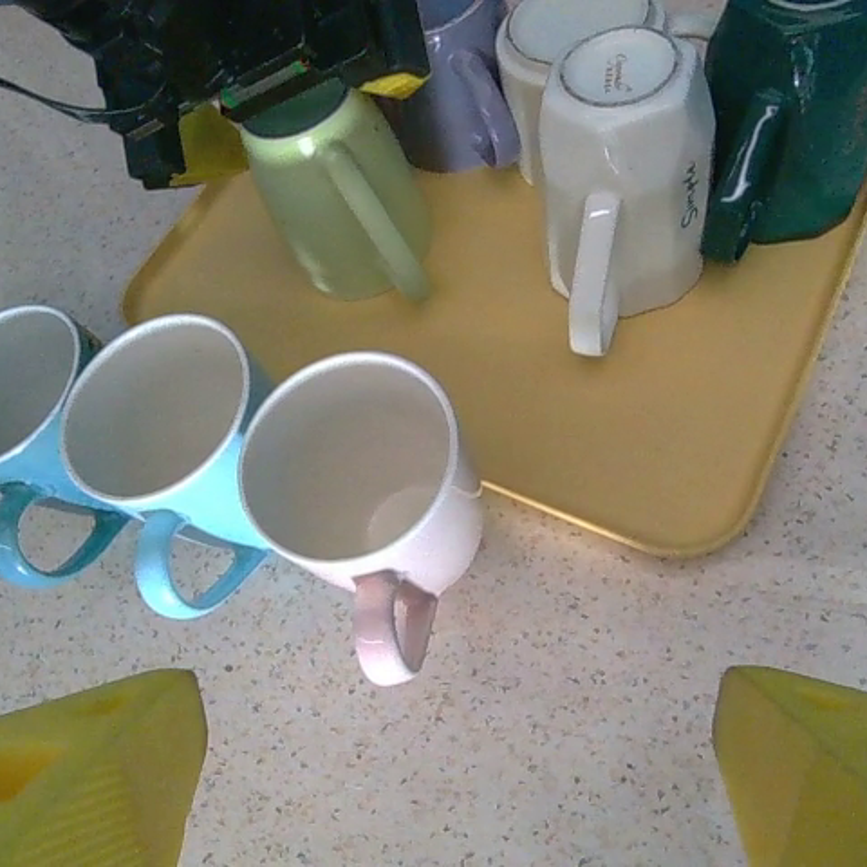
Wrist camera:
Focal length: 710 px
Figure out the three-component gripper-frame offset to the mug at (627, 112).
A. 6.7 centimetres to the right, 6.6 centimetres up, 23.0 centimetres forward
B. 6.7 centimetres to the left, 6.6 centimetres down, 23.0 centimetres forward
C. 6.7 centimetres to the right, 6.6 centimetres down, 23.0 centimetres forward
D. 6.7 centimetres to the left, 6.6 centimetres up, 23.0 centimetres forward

A

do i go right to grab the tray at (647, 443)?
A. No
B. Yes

B

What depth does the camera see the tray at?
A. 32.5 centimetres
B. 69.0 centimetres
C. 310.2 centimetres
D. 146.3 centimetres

A

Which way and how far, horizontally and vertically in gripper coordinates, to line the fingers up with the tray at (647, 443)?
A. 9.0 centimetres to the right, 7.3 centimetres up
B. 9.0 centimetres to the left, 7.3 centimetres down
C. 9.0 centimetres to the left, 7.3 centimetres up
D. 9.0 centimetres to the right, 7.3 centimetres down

D

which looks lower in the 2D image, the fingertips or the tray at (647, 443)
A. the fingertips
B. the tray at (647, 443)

A

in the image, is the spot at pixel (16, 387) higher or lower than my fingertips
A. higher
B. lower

A

